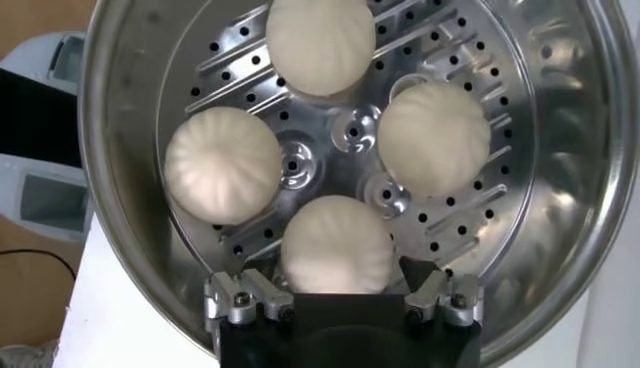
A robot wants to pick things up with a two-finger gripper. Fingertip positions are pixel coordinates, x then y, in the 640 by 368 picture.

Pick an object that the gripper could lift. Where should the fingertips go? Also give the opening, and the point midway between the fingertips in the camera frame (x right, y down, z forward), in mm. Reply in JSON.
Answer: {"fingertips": [[399, 81], [459, 200]], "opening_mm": 90, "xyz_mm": [71, -30, 221]}

